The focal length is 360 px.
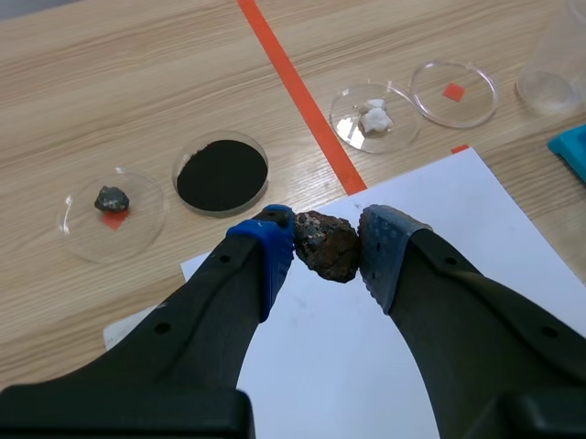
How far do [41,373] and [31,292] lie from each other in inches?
2.62

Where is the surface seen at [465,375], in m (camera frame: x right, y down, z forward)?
(0.042, 0.037, 0.089)

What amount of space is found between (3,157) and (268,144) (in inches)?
10.09

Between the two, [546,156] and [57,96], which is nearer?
[546,156]

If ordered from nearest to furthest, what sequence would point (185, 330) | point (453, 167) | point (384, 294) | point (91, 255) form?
point (185, 330), point (384, 294), point (91, 255), point (453, 167)

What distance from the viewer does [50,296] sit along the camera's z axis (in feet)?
0.940

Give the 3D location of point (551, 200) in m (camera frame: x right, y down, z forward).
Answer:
(0.235, -0.023, 0.328)

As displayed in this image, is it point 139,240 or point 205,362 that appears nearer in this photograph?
point 205,362

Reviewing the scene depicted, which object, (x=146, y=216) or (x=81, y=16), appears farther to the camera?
(x=81, y=16)

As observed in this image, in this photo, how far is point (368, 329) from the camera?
27.7cm

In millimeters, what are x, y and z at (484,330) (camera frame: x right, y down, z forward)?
(44, 24, 83)

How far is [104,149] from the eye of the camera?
0.348 m

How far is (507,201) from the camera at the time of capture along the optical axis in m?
0.326

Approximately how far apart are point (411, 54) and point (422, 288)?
0.378 meters

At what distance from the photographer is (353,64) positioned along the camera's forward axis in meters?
0.399

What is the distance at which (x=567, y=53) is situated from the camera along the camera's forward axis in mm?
320

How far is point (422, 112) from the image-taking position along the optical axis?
0.370m

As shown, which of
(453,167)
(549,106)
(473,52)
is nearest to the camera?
(453,167)

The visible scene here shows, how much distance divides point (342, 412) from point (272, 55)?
0.364 metres

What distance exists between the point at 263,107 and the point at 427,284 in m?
0.308

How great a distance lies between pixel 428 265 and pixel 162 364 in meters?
0.076

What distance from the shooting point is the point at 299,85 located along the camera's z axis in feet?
1.262

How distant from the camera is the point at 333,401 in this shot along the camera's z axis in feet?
0.838
